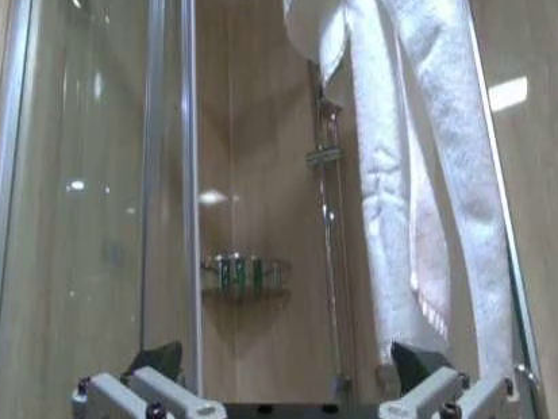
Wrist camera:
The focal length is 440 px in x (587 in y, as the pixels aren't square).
* **depth at the surface at <264, 57>:** 5.4ft.
* **range to the surface at <285, 53>:** 5.2ft.
* **which nearer the surface at <281, 57> or the surface at <474, 239>:** The surface at <474, 239>.
* **distance camera to the surface at <229, 349>:** 4.6ft.
* **depth gap the surface at <508, 33> vs the surface at <180, 227>:** 2.1ft.
